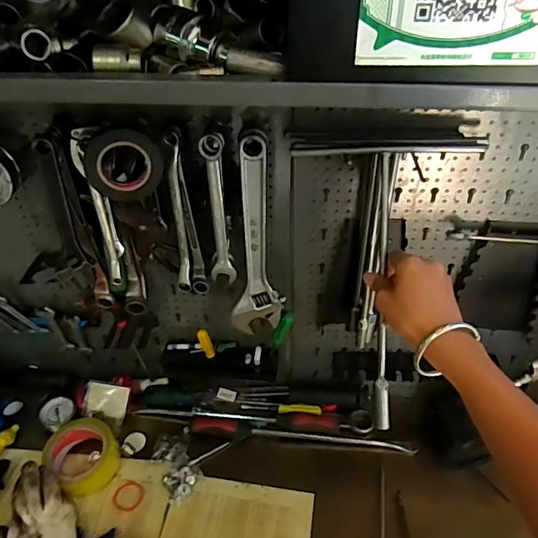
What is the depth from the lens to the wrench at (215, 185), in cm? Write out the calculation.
Edge pixels: (213, 132), (227, 282)
Actual size parallel to the image plane: about 18.1 cm
Apparent size = sqrt((227 - 213)^2 + (282 - 132)^2) = 151 px
Focal length: about 480 px
Distance = focal length * actual size / apparent size = 480 * 18.1 / 151 = 57.5 cm
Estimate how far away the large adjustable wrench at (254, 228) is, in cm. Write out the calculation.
Edge pixels: (260, 131), (250, 335)
Actual size parallel to the image plane: about 25.8 cm
Apparent size = sqrt((260 - 250)^2 + (335 - 131)^2) = 204 px
Distance = focal length * actual size / apparent size = 480 * 25.8 / 204 = 60.7 cm
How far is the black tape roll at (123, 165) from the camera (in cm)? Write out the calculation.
Edge pixels: (83, 164), (163, 164)
Actual size parallel to the image plane: about 8.4 cm
Apparent size = 163 - 83 = 80 px
Distance = focal length * actual size / apparent size = 480 * 8.4 / 80 = 50.4 cm
